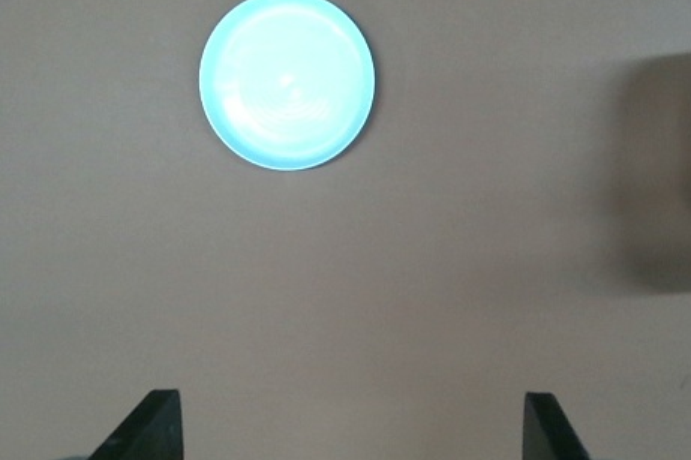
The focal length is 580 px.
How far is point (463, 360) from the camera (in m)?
0.653
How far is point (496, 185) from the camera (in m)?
0.631
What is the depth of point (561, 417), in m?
0.134
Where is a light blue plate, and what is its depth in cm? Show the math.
Position in the image: (285, 63)
Opposite edges: (200, 80), (373, 80)
Apparent size = 373 - 200 = 173 px
True size ~ 18.4 cm
Distance = focal length * true size / apparent size = 580 * 18.4 / 173 = 61.7 cm
